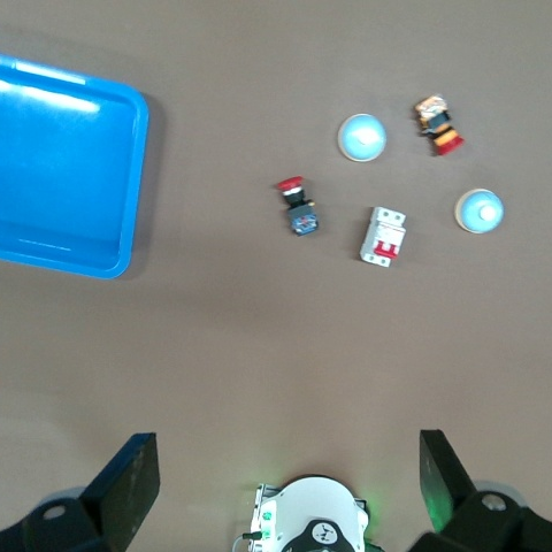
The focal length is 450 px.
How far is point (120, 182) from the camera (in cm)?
62.4
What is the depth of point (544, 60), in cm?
61.3
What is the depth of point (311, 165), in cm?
63.3
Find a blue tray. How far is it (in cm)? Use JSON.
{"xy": [45, 140], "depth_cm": 60.6}
